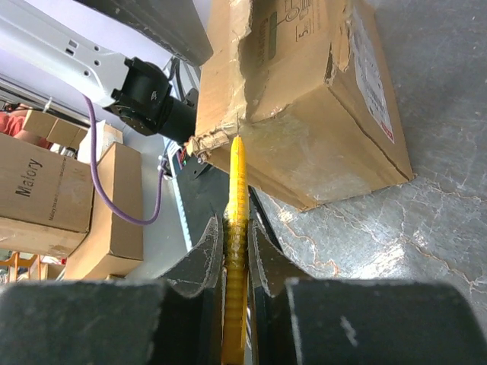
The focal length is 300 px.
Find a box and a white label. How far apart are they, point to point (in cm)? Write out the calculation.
Box: at (297, 79), depth: about 16.9 cm
White label: at (369, 83), depth: about 20.4 cm
Gap across the image: about 5.8 cm
Depth gap = 20.4 - 16.9 = 3.5 cm
Distance = sqrt(gap across the image^2 + depth gap^2) = sqrt(5.8^2 + 3.5^2) = 6.8 cm
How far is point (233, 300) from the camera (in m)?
0.11
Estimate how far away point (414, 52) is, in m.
0.27
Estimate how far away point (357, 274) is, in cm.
24.2
